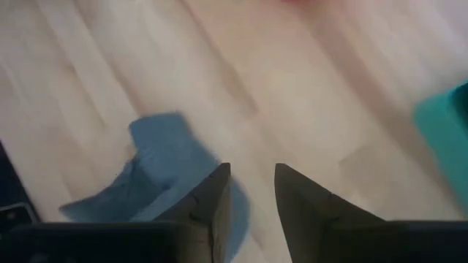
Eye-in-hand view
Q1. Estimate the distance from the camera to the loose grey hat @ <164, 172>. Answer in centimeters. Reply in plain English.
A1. Around 24.8 centimetres.

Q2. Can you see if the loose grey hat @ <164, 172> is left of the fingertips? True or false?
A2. True.

